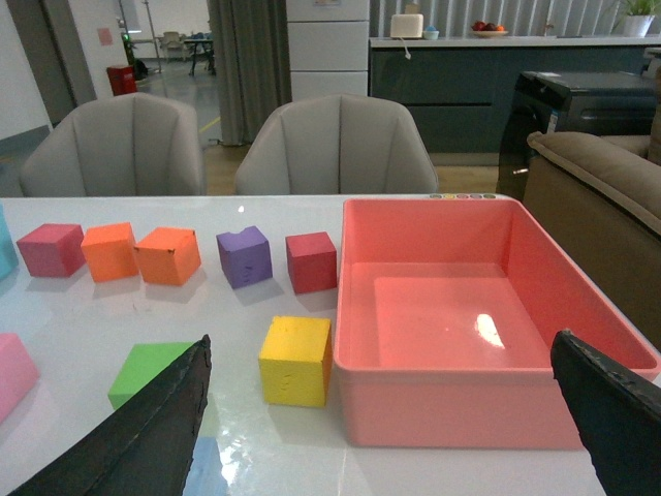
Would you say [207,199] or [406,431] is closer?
[406,431]

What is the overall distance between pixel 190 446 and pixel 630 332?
0.366 metres

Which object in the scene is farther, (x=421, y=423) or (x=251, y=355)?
(x=251, y=355)

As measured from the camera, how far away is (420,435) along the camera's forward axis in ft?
1.153

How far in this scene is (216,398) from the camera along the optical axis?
1.365 feet

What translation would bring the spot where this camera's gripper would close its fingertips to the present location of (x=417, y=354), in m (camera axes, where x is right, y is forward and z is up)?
(0.090, 0.363, -0.093)

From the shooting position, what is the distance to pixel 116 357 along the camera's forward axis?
18.49 inches

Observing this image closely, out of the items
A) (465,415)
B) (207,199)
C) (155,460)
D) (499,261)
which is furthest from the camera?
(207,199)

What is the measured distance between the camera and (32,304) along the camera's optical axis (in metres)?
0.558

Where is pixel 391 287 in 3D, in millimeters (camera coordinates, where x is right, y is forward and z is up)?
(85, 575, -48)

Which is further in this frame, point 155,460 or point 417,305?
point 417,305

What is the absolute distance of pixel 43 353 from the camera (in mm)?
475

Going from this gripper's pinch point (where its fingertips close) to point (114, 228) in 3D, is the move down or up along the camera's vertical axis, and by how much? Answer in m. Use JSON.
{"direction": "up", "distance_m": 0.058}

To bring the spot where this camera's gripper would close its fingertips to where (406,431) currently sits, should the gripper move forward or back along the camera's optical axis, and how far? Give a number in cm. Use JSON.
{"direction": "forward", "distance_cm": 24.9}

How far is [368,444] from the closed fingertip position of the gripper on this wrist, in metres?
0.302

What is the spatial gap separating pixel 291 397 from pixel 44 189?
0.956 m

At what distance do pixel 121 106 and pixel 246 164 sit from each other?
39.6cm

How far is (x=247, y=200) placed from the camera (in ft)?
2.815

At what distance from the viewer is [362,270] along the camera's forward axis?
0.615 metres

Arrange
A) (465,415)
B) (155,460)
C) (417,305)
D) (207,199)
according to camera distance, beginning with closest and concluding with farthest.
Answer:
(155,460)
(465,415)
(417,305)
(207,199)

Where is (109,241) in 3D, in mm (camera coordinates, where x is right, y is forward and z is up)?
(-312, 577, 17)

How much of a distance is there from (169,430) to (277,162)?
0.980m

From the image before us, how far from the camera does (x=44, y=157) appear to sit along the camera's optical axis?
1002 mm

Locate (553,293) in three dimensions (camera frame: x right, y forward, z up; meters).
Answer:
(0.249, 0.459, -0.046)

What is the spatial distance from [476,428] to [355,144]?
833 mm

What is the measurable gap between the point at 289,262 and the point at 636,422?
1.673ft

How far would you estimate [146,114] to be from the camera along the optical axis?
103.7cm
